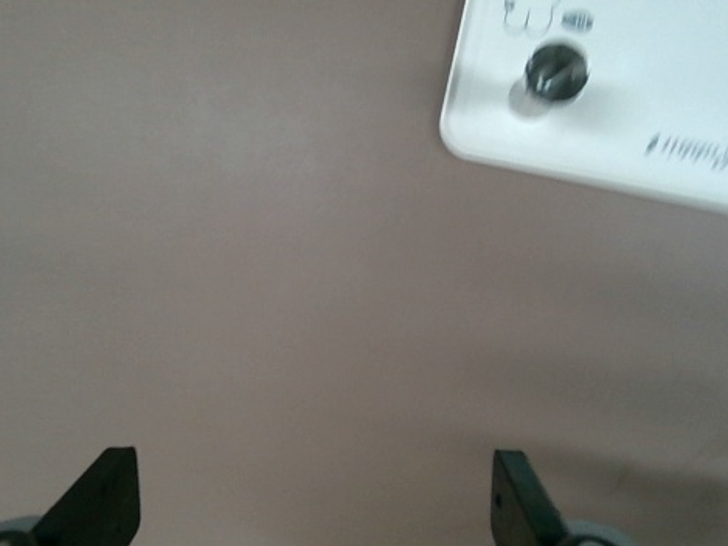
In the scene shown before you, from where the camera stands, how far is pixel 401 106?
57.2 cm

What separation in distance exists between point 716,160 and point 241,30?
46.1cm

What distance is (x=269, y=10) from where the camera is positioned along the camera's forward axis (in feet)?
1.879

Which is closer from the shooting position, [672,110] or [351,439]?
[672,110]

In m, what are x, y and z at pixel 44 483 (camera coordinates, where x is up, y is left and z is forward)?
(-0.233, 0.354, 0.660)

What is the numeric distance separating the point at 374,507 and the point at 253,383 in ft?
0.586

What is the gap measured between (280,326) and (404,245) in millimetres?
150

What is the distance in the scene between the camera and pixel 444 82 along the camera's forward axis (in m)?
0.565

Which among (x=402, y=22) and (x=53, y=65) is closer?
(x=402, y=22)

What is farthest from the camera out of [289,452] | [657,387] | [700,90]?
[289,452]

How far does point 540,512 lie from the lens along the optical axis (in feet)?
0.395

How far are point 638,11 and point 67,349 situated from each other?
2.153ft

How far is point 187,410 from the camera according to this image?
63.1cm

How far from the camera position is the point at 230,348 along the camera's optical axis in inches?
24.34

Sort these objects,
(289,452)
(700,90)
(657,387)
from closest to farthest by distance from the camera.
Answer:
1. (700,90)
2. (657,387)
3. (289,452)

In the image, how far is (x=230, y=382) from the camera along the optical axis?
62.3 centimetres

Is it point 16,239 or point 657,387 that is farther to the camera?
point 16,239

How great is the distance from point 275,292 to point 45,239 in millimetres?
253

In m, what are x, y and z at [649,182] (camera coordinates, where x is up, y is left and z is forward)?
(0.084, -0.263, 0.555)

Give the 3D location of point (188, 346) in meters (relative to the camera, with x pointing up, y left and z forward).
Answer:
(-0.076, 0.182, 0.623)

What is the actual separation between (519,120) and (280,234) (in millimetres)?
254

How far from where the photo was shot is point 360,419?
2.013ft

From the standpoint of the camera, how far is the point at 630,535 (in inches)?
23.63
